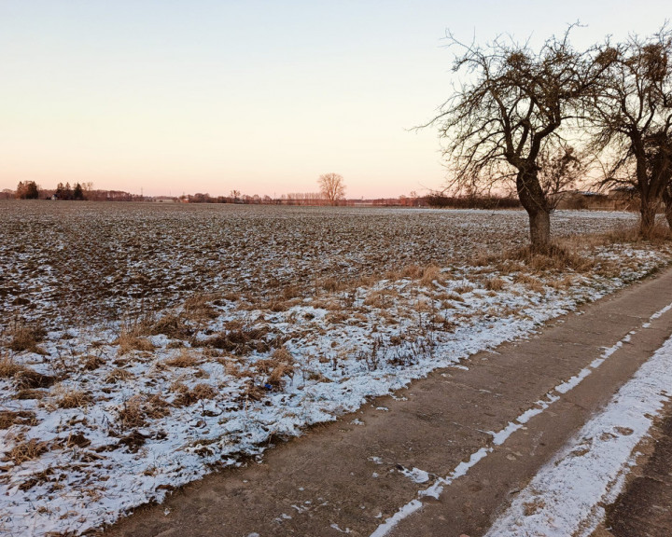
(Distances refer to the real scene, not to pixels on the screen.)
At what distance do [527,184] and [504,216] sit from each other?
4474 cm

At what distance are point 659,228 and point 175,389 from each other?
80.1 ft

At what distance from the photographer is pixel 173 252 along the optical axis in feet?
57.9

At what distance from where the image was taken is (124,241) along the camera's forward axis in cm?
2052

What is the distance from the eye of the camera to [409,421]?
4188 millimetres

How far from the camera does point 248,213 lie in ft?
180

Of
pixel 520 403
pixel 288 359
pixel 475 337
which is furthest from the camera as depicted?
pixel 475 337

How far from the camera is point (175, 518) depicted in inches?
113

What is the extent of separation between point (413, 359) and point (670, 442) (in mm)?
2881

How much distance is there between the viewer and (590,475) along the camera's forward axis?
3.28 metres

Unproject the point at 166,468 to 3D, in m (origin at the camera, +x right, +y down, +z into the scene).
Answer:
(-1.39, 1.64, 3.34)

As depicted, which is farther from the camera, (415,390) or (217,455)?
(415,390)

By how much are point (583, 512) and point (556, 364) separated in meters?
3.05

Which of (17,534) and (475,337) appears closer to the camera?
(17,534)

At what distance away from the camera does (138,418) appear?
13.1ft

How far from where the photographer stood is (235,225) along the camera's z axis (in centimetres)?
3331

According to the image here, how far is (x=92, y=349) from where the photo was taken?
593 centimetres

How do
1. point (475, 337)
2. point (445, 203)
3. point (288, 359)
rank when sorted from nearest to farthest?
1. point (288, 359)
2. point (475, 337)
3. point (445, 203)

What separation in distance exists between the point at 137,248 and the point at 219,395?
52.8ft

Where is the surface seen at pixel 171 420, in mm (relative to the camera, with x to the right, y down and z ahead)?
(-1637, 1517, 4043)

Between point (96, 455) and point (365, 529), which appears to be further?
point (96, 455)

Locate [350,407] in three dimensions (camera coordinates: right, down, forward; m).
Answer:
(0.16, 1.54, 4.48)

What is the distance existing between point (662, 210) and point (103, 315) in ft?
102
